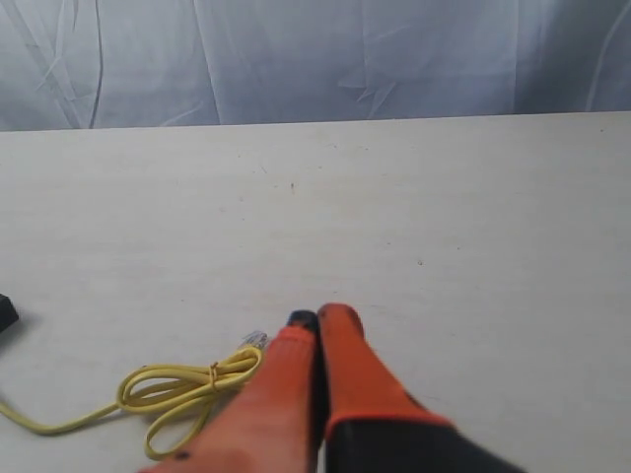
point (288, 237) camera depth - 46.1 cm.
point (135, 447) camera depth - 29.3 cm.
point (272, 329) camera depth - 36.5 cm.
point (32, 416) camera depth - 31.4 cm.
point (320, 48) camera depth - 74.9 cm.
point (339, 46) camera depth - 74.5 cm.
